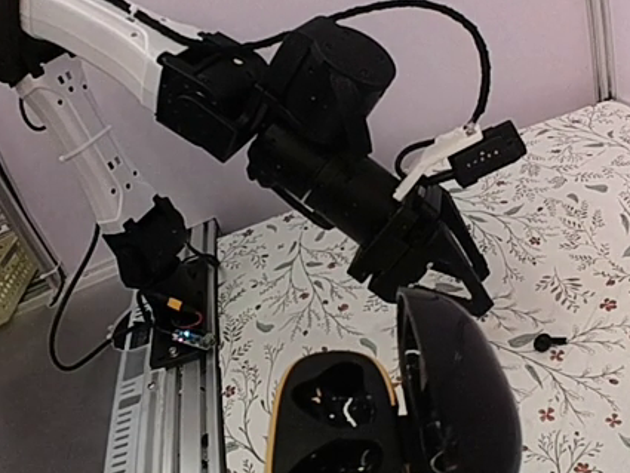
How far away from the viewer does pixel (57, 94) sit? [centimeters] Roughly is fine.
44 cm
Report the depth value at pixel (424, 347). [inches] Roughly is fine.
4 in
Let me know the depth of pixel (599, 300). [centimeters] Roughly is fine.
43 cm
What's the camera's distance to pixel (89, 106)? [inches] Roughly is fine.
19 in
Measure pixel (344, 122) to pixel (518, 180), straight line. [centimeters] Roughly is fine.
41 cm
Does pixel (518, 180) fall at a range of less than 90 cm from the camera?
yes
